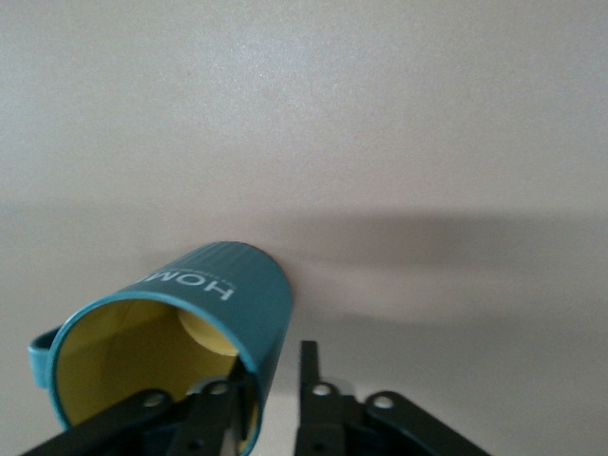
(1) What's the depth of the cup near (177, 343) in this frame? Roughly is fine. Reply in plain English.
Solution: The cup near (177, 343) sits 208mm from the camera.
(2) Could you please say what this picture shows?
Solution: The picture shows a blue mug with a yellow inside lying on its side on a plain pale surface, with black gripper fingers in front of it.
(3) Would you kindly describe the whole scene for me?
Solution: A blue mug with a yellow interior and white lettering lies on its side on a plain, light greyish surface. Two black gripper fingers with visible screws reach in from the bottom edge, one of them overlapping the mug's opening. Soft shadows stretch across the surface to the right.
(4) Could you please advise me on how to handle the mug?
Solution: Please grip it gently by the rim or handle and keep it from rolling.
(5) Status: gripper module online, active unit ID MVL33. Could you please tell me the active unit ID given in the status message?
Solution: The active unit ID is MVL33.
